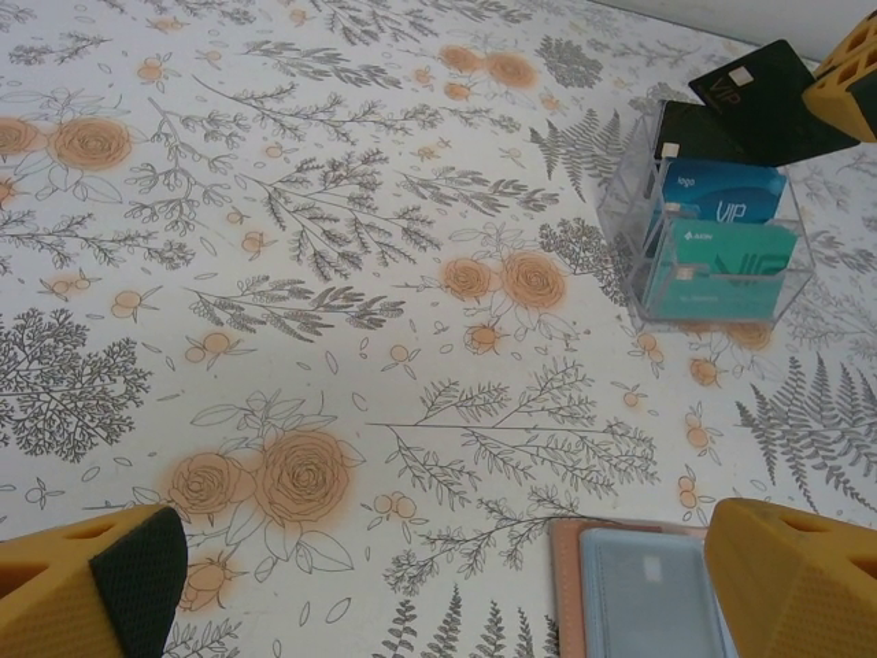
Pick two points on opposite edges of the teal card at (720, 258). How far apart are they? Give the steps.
Real size ~ 6.0 cm
Edges: (717, 320), (723, 224)
Apparent size = sqrt((723 - 717)**2 + (320 - 224)**2) = 96 px
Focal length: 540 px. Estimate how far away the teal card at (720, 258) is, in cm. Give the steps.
Distance from the camera = focal length * real size / apparent size = 540 * 6.0 / 96 = 33.8 cm
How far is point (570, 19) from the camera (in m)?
0.47
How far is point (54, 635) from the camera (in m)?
0.07
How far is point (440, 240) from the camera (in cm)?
32.3
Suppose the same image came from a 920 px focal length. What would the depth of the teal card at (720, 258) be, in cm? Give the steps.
Distance from the camera = focal length * real size / apparent size = 920 * 6.0 / 96 = 57.5 cm
